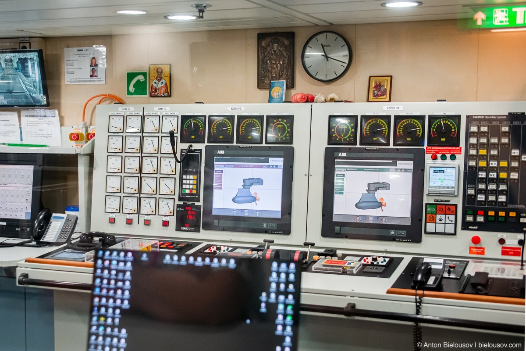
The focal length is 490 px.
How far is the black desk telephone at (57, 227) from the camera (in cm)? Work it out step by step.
Edges: (36, 243), (78, 217)
Physical span across the view: about 27.4 cm
Apparent span = sqrt((78 - 36)^2 + (243 - 217)^2) = 49 px
Depth = focal length * physical span / apparent span = 490 * 27.4 / 49 = 274.0 cm
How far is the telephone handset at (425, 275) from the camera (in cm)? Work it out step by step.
Edges: (412, 275), (442, 275)
Physical span across the view: about 12.6 cm
Apparent span = 442 - 412 = 30 px
Depth = focal length * physical span / apparent span = 490 * 12.6 / 30 = 205.8 cm
